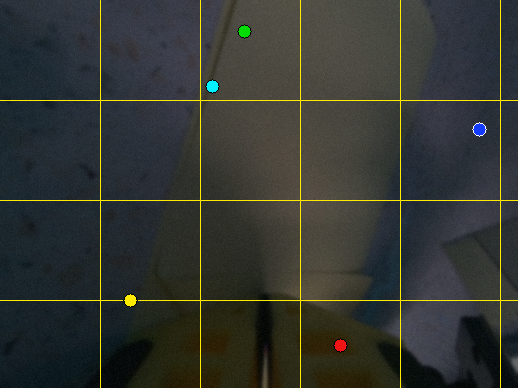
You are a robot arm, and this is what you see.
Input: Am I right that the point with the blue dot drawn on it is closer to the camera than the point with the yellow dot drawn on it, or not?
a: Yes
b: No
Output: b
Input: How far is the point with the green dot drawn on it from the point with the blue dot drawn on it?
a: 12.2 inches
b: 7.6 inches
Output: b
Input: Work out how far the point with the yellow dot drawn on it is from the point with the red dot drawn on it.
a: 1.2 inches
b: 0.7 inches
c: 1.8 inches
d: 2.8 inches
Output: c
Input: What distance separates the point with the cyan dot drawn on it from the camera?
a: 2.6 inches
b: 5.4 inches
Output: a
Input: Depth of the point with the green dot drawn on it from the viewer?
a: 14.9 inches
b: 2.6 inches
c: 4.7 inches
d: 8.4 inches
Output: b
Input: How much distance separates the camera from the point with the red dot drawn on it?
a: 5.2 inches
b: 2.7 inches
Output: b
